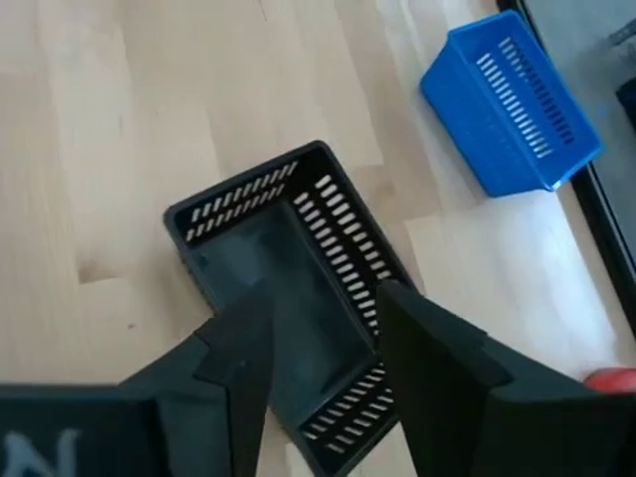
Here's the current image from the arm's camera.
Can you see whether the spot at pixel (252, 187) or the spot at pixel (174, 358) is farther from the camera?
Answer:
The more distant is the spot at pixel (252, 187).
the camera and the spot at pixel (386, 443) less than 50cm apart? (yes/no)
Answer:
yes
What is the distance between the camera and the spot at pixel (23, 354)?
Answer:
Approximately 20.3cm.
Range to the spot at pixel (37, 306)?
Answer:
21.3cm.
How far does the spot at pixel (160, 118) lie from the point of view of this shot?
Answer:
Its depth is about 28.1cm.
